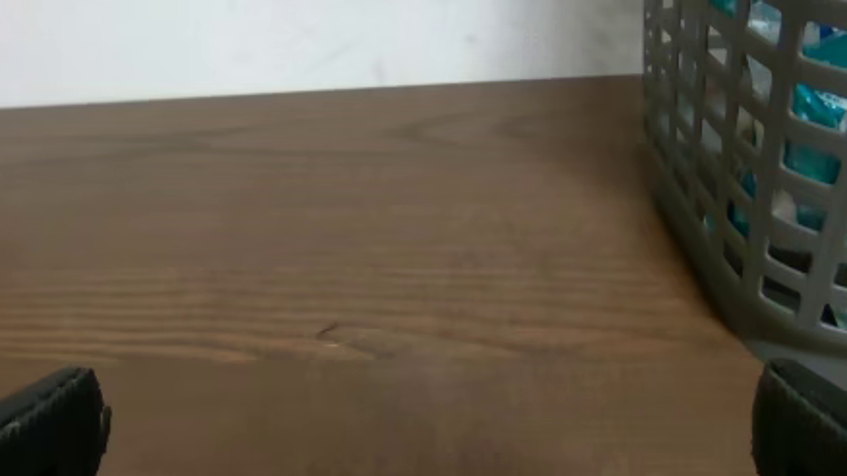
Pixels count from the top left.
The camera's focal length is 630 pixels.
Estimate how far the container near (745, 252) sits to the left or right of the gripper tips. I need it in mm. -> 155 millimeters to the right
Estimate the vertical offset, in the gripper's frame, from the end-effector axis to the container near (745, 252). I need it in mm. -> 79 millimeters down
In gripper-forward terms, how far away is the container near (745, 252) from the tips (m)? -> 0.167 meters
